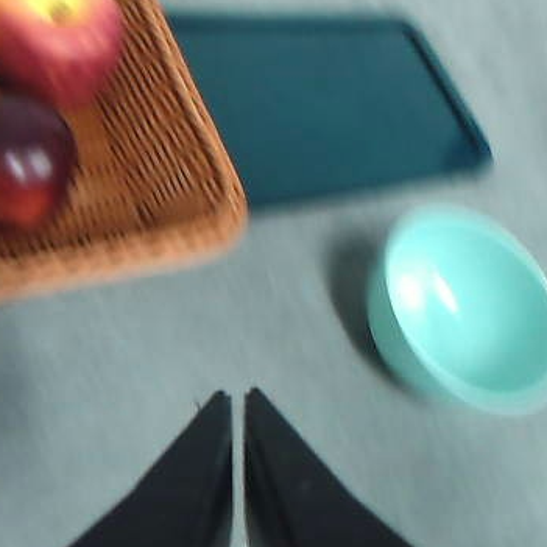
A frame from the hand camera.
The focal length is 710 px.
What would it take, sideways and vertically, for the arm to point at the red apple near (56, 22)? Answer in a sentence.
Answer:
Jog 93 mm left and 49 mm up.
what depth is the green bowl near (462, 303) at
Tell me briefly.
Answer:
Close to 464 mm.
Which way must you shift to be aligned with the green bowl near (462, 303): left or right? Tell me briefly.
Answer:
My answer: right.
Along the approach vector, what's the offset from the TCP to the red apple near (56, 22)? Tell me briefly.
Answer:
Approx. 268 mm.
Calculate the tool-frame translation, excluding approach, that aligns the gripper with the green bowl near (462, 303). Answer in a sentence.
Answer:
You'd move 145 mm right and 130 mm down.
